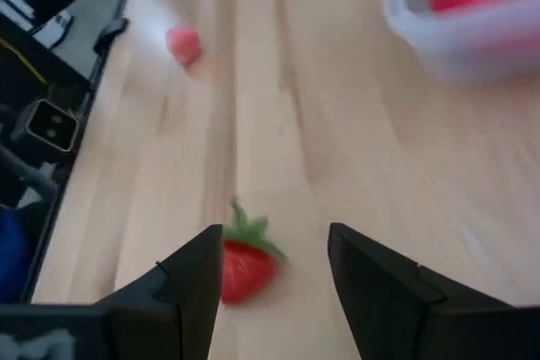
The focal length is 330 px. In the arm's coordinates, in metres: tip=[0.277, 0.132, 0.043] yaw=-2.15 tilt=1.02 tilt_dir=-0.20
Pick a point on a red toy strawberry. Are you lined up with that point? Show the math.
Red toy strawberry: at (253, 258)
Going straight down, the gripper lands at: (327, 274)
Gap right in the image ~ -0.026 m
Gap up in the image ~ 0.005 m
Image right, in the arm's axes = (cos(yaw), sin(yaw)) = (cos(-2.15), sin(-2.15)) = (-0.547, -0.837)
Image up, in the arm's axes = (-sin(yaw), cos(yaw)) = (0.837, -0.547)
Move = gap right * image right + gap up * image up = -0.026 * (-0.547, -0.837) + 0.005 * (0.837, -0.547) = (0.018, 0.019) m
Target = tip + move = (0.277, 0.132) + (0.018, 0.019) = (0.295, 0.151) m
Distance to move = sqrt(0.018**2 + 0.019**2) = 0.026 m
Lined up (within 0.02 m)? 0.026 >= 0.02, so no
